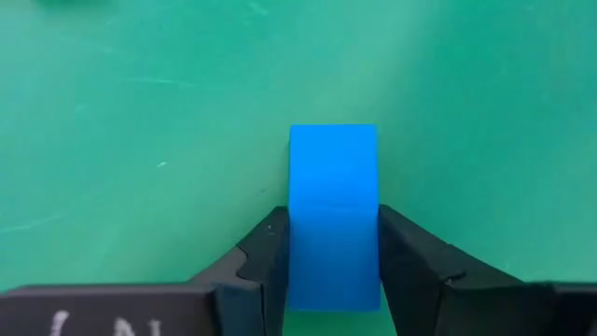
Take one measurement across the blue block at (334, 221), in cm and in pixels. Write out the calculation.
True span ≈ 6.0 cm
Opposite edges: (334, 125), (334, 310)
Span in pixels = 310 - 125 = 185 px
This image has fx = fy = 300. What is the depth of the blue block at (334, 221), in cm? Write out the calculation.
Depth = focal length × true span / span in pixels = 300 × 6.0 / 185 = 9.7 cm
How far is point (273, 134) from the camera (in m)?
0.118
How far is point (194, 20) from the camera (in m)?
0.124
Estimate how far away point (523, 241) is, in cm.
11.7
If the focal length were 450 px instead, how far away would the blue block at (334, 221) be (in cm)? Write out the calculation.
Depth = focal length × true span / span in pixels = 450 × 6.0 / 185 = 14.6 cm
